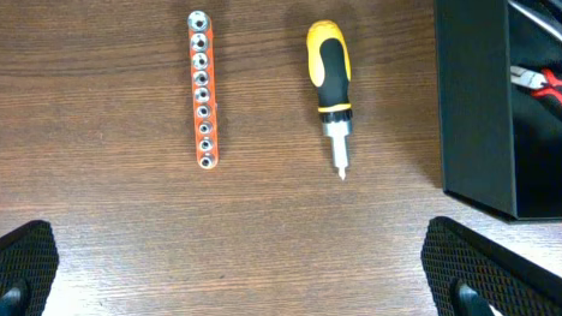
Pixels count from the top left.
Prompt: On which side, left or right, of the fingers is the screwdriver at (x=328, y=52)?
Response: right

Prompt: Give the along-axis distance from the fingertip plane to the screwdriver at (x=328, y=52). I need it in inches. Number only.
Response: 7.7

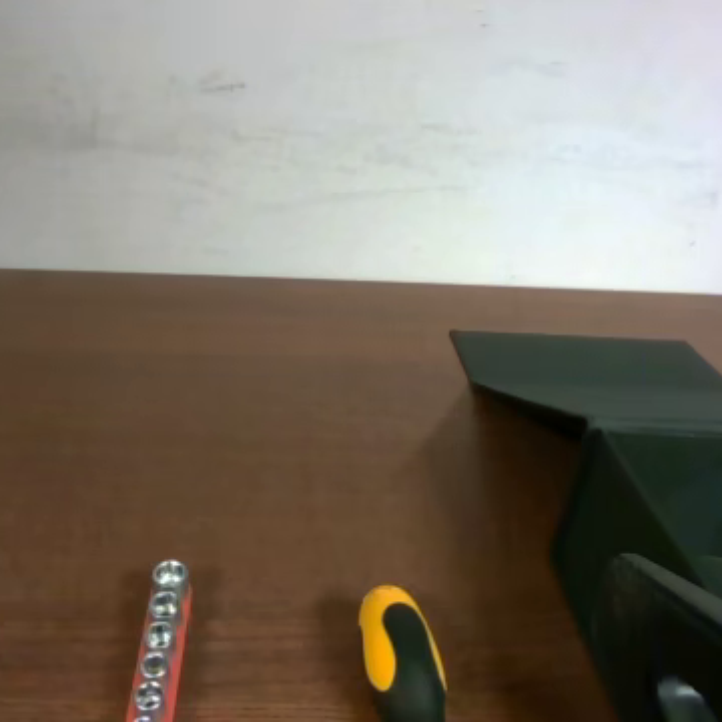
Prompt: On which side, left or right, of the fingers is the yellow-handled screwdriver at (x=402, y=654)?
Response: right

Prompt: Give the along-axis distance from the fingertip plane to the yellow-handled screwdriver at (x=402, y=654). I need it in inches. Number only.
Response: 4.0

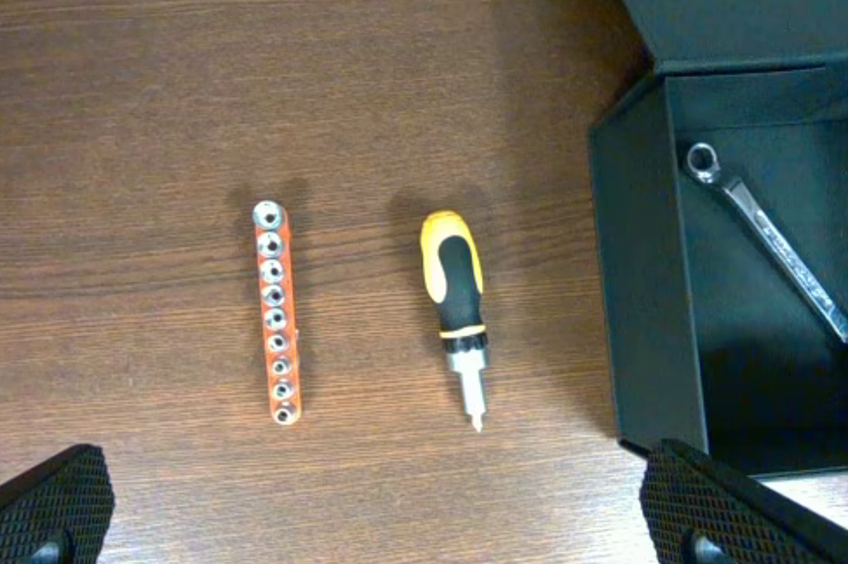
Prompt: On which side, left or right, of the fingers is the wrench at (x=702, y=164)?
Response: right

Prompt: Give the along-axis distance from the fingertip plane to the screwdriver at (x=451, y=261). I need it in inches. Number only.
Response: 7.7

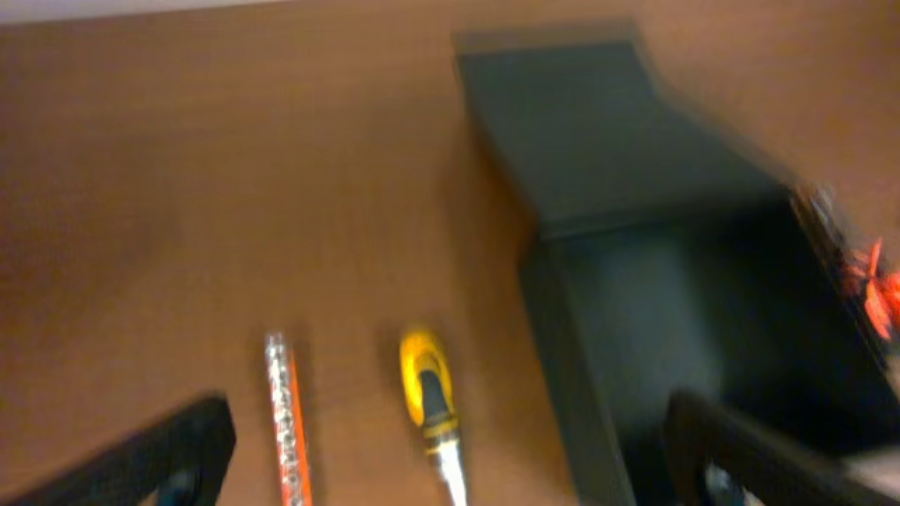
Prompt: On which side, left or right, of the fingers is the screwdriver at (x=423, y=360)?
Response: left

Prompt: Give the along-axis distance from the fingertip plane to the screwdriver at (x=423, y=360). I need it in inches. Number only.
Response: 6.9

